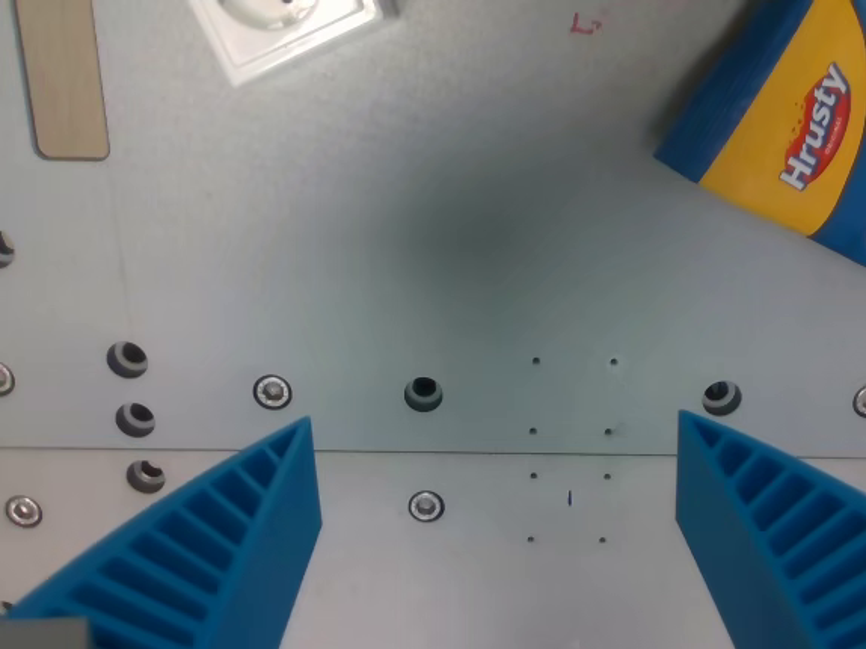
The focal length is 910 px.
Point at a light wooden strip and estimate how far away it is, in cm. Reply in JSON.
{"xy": [68, 83], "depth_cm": 47.8}
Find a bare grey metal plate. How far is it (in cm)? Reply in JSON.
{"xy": [483, 240], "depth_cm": 52.4}
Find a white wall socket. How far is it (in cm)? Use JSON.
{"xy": [287, 32], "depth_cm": 46.5}
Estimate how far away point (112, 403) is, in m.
0.566
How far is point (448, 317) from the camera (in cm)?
54.5
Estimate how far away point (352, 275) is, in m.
0.532
